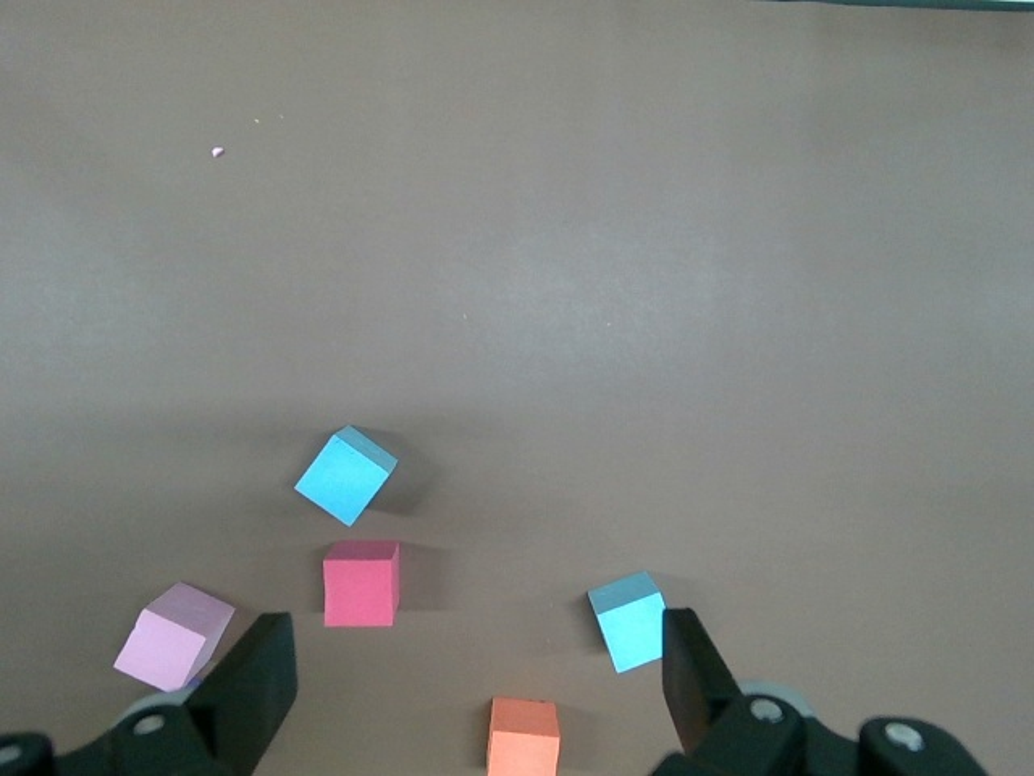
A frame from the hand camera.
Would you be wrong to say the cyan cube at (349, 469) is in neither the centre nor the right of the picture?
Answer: No
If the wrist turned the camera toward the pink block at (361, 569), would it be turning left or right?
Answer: Left
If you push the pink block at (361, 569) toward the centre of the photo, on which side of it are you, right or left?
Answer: Left
